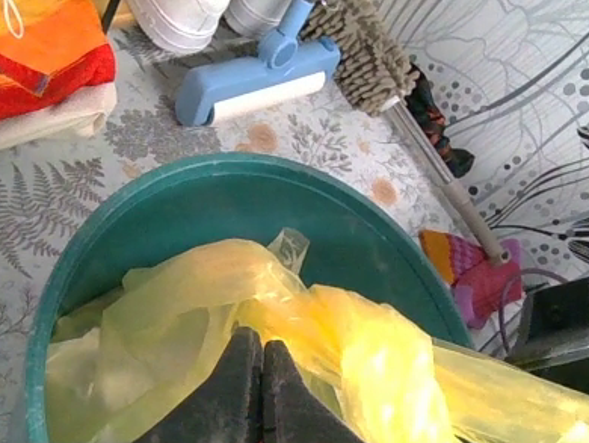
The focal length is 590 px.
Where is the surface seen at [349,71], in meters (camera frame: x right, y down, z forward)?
(0.073, -0.198, 0.813)

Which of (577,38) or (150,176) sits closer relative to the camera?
(150,176)

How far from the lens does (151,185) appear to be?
0.279 metres

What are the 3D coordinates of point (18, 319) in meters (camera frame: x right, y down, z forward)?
(-0.230, 0.081, 0.473)

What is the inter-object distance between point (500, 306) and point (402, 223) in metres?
0.187

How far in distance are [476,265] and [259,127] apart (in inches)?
13.92

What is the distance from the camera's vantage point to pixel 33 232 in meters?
0.514

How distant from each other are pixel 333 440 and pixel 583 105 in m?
0.829

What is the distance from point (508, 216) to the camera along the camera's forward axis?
0.920m

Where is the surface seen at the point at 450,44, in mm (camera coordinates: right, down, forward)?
(228, -256, 900)

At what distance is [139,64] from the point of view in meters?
0.663

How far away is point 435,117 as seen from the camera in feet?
2.960

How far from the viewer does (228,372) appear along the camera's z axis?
11.1cm

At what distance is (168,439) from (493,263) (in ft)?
2.652

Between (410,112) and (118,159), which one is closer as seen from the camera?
(118,159)

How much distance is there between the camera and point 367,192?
2.554 ft

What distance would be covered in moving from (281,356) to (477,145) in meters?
0.853

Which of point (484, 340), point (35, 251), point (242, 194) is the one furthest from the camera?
point (484, 340)

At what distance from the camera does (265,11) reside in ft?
2.235

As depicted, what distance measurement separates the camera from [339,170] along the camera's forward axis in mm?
770

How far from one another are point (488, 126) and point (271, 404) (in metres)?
0.869

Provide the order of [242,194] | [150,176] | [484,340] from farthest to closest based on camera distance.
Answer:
[484,340], [242,194], [150,176]

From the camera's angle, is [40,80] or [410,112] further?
[410,112]
